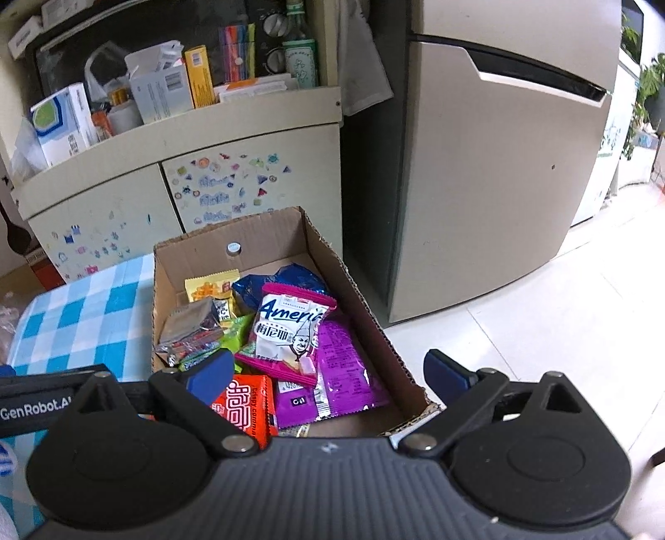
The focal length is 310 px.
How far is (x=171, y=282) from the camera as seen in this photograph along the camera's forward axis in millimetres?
351

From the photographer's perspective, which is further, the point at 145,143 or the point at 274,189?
the point at 274,189

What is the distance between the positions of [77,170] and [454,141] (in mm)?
533

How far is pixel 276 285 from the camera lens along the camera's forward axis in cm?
28.5

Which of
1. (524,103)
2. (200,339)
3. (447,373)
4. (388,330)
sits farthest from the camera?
(388,330)

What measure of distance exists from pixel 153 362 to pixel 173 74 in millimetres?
326

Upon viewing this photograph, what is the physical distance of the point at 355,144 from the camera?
55.3 centimetres

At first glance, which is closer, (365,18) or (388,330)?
(365,18)

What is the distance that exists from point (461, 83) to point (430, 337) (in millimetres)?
509

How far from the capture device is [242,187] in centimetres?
43.2

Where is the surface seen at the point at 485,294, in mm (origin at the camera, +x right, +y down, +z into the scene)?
(398, 38, 720)

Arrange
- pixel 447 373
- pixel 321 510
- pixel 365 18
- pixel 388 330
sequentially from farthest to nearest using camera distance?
pixel 388 330
pixel 365 18
pixel 447 373
pixel 321 510

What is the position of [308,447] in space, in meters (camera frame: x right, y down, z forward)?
(-0.004, 0.033, 0.055)

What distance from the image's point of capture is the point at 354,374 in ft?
0.801

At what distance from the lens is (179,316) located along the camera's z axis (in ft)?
0.880

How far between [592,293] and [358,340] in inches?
34.23

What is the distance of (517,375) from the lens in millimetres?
562

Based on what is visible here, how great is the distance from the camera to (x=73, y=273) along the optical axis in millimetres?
405

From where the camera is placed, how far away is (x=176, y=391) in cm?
7.5

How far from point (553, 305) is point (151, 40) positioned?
1054 mm

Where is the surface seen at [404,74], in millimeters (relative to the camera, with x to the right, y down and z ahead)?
(102, -280, 347)

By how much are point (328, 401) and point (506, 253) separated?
0.566m

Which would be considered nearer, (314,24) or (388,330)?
(314,24)
